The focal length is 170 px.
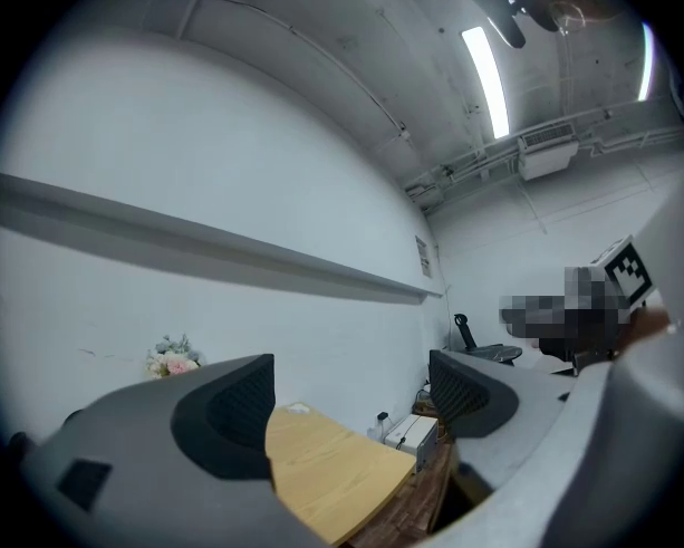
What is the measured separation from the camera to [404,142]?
1.68 meters

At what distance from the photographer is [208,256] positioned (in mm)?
627

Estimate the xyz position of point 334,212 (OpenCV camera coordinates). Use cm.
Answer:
(-5.2, -39.5, 104.7)

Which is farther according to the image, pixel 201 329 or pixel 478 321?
pixel 478 321

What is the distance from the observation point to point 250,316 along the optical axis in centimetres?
70.3

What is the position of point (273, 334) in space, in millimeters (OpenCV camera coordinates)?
(-328, 288, 756)

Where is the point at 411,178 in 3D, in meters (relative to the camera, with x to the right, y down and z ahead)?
(1.032, -1.456, 2.225)

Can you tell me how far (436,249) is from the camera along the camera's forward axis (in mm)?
2816

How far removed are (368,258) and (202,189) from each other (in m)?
1.02

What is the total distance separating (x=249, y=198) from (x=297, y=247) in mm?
308

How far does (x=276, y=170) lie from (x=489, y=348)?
2487 mm

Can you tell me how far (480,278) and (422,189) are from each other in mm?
1714

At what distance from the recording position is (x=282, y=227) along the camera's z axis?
747 mm

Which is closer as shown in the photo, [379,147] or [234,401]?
[234,401]

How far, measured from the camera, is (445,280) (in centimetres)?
257.2

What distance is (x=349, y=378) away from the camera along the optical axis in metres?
0.99

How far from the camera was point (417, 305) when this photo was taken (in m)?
2.05

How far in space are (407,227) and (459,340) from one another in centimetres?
189.4

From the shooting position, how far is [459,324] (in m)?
1.96

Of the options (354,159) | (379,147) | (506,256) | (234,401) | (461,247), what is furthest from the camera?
(461,247)

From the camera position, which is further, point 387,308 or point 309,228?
point 387,308

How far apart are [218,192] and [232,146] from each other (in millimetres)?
301

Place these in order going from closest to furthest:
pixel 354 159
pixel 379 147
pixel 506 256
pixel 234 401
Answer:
pixel 234 401
pixel 354 159
pixel 379 147
pixel 506 256
